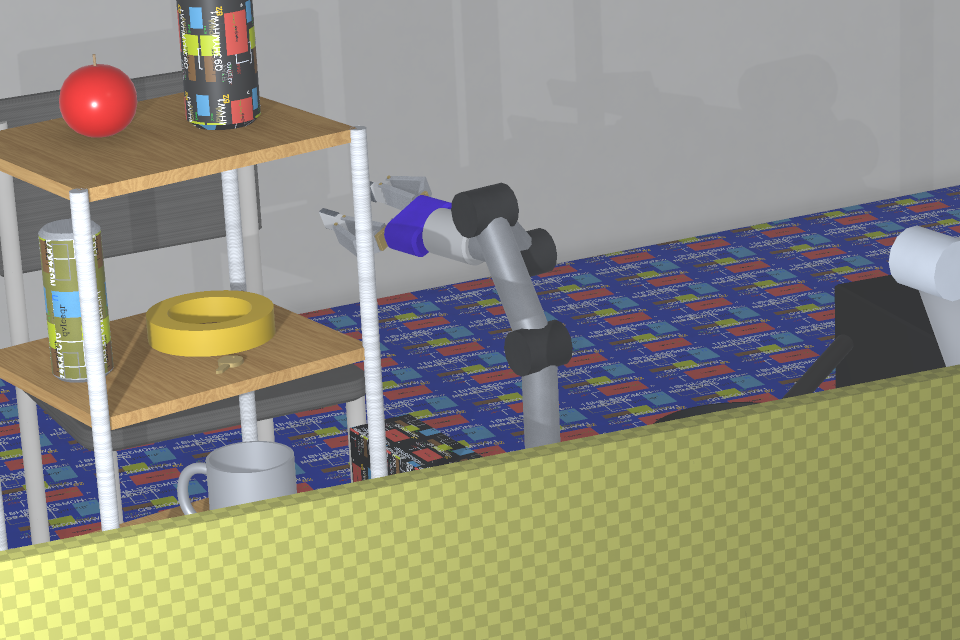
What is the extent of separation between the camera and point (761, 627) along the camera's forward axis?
7.334 ft

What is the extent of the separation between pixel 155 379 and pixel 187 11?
31.6 centimetres

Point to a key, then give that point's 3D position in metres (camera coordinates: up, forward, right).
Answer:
(228, 363), at (-0.038, 2.510, -0.218)

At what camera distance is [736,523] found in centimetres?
220.0

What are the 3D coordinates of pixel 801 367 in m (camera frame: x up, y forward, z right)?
(-0.090, 5.495, 0.610)

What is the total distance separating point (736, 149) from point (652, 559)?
4.19m

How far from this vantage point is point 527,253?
331.3 cm

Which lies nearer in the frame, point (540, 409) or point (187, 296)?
point (187, 296)

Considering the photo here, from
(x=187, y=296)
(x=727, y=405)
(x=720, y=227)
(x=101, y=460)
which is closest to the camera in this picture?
(x=101, y=460)

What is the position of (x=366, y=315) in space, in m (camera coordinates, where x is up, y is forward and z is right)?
(0.004, 2.532, -0.099)

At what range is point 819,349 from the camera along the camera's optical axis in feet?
18.33

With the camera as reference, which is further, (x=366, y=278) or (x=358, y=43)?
(x=358, y=43)

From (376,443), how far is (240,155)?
0.31 m

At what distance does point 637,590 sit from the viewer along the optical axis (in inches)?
85.92

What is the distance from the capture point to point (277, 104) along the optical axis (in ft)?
8.46

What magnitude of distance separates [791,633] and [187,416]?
1938mm

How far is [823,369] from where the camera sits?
10.678 feet

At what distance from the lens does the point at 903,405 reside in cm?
222.8
